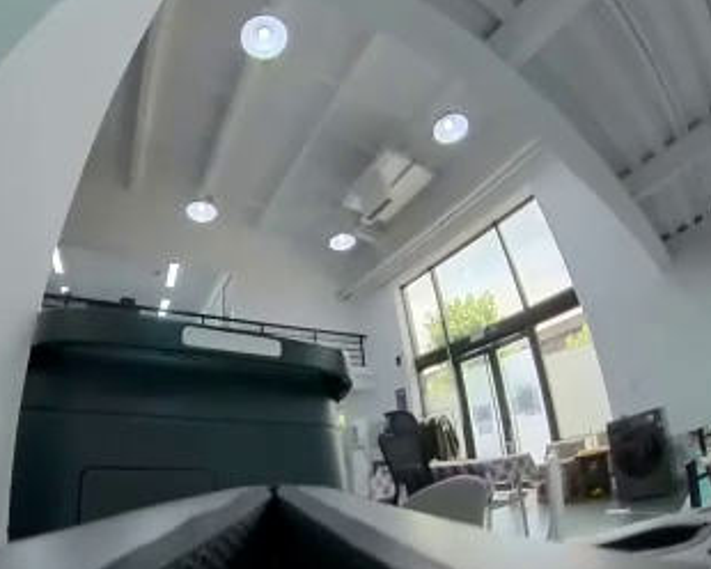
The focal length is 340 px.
Pick the farther one: the point at (402,531) or the point at (425,363).
Answer: point at (425,363)
From where this photo was taken, how far away is the point at (485,503)? [feet]
Answer: 2.3
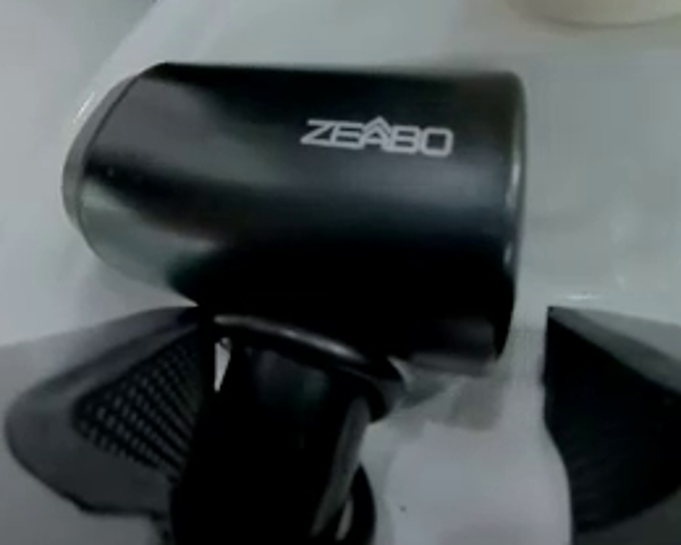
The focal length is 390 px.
Pick the farther one: the point at (61,24) or the point at (182,197).
Answer: point at (61,24)
From where this photo was taken, how far away is the point at (22,14)? [feet]
Answer: 0.7
